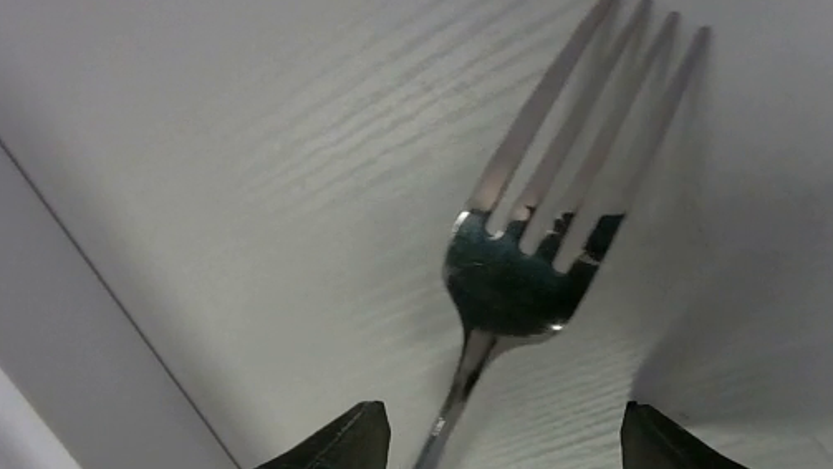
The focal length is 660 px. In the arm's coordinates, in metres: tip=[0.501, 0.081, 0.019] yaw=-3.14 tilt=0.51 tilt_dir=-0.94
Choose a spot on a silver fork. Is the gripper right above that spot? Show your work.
Silver fork: at (519, 279)
Going straight down, the gripper lands at: (517, 392)
Error right in the image ~ 0.007 m
Error up in the image ~ 0.039 m
Image right, in the arm's axes = (cos(yaw), sin(yaw)) = (cos(-3.14), sin(-3.14)) = (-1.000, -0.002)
Image up, in the arm's axes = (-sin(yaw), cos(yaw)) = (0.002, -1.000)
Move = error right * image right + error up * image up = 0.007 * (-1.000, -0.002) + 0.039 * (0.002, -1.000) = (-0.007, -0.039) m
New position = tip + move = (0.501, 0.081) + (-0.007, -0.039) = (0.494, 0.042) m
Distance to move = sqrt((-0.007)**2 + (-0.039)**2) = 0.040 m
Lined up (within 0.02 m)? 0.040 >= 0.02, so no
